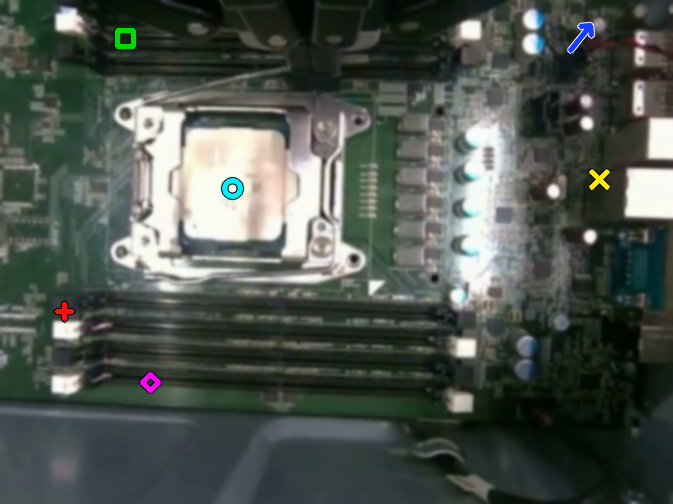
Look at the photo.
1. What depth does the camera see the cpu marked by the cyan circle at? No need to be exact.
0.18 m
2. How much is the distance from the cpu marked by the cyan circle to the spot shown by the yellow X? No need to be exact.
0.14 m
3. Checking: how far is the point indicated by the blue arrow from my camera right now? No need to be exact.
0.17 m
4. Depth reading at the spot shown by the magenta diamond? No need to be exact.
0.19 m
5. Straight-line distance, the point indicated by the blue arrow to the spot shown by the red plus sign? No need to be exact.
0.23 m
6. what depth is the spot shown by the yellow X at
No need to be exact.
0.17 m
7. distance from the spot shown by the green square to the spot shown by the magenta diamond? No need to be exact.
0.14 m
